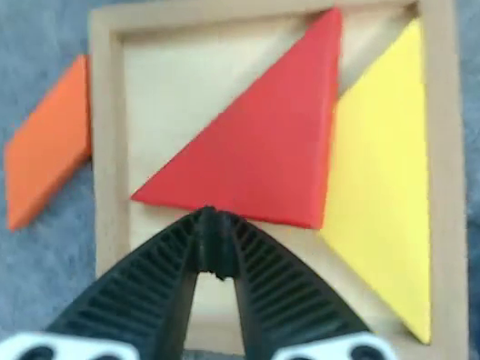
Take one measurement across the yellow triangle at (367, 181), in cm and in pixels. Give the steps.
Actual size ≈ 2.9 cm
Edge pixels: (329, 182), (429, 181)
Size in the image = sqrt((429 - 329)^2 + (182 - 181)^2) = 100 px
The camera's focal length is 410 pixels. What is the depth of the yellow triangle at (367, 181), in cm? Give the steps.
Distance from the camera = focal length * actual size / size in the image = 410 * 2.9 / 100 = 11.9 cm
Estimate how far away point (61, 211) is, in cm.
16.2
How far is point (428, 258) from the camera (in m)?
0.123
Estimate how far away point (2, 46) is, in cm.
17.0
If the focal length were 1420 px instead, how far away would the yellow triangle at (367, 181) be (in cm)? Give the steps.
Distance from the camera = focal length * actual size / size in the image = 1420 * 2.9 / 100 = 41.2 cm
